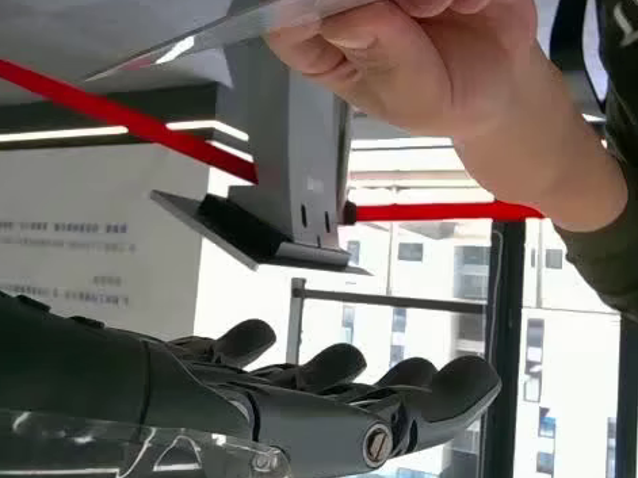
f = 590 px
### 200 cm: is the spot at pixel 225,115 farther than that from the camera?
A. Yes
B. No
A

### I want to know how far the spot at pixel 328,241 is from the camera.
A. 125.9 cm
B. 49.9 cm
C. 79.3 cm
A

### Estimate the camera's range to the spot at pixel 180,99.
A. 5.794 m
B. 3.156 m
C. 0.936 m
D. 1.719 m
B

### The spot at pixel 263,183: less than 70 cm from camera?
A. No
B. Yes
A

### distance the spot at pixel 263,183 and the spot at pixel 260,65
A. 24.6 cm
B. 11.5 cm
A

